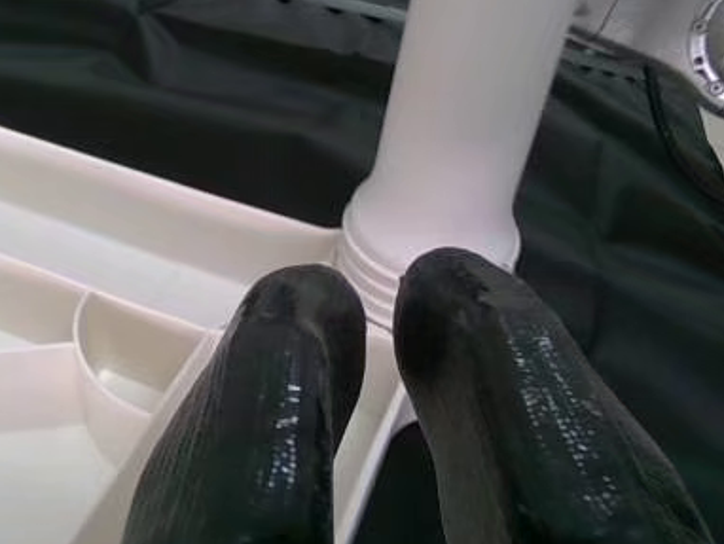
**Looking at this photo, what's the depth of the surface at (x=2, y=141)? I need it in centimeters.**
27.8

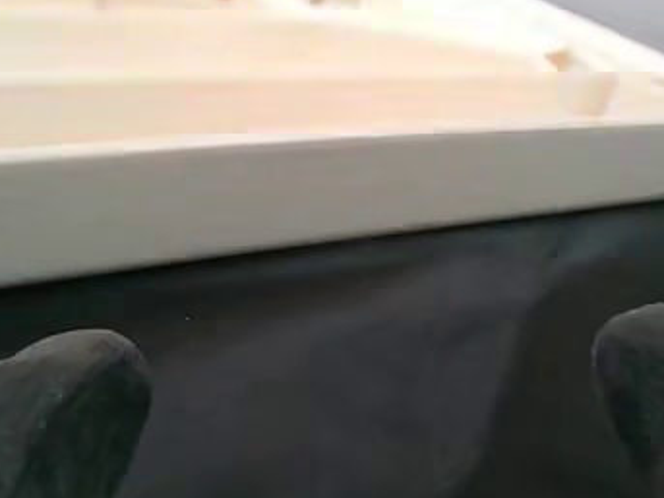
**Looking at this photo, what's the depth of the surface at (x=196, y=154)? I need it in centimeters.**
17.2

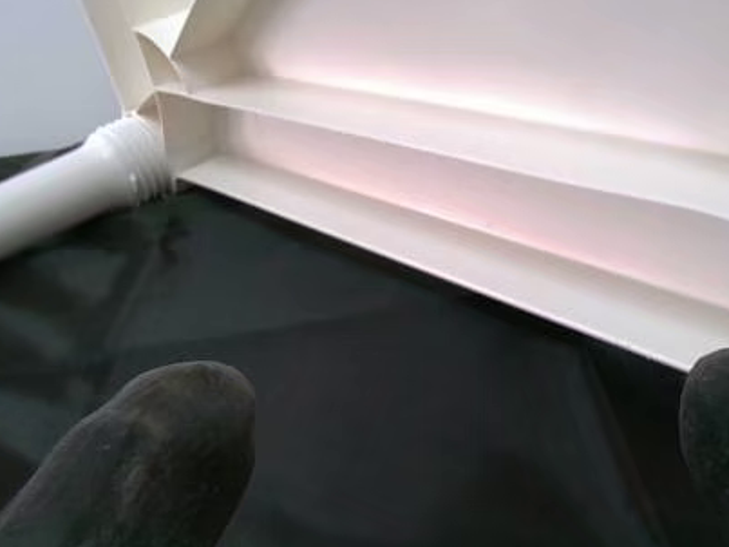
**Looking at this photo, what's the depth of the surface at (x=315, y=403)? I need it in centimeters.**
26.2

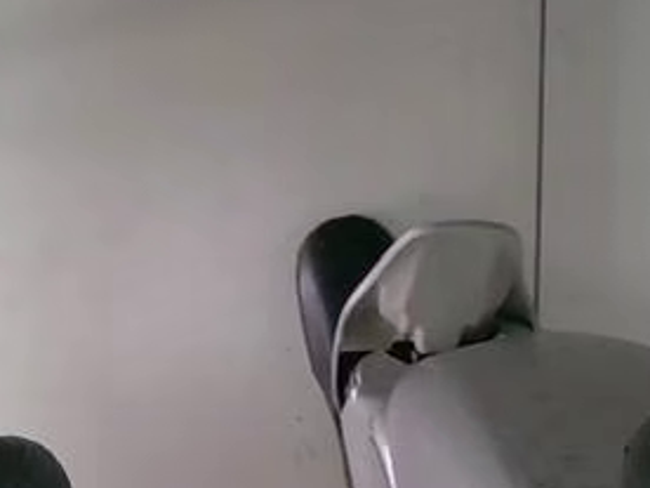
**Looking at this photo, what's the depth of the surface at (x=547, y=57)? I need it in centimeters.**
58.2

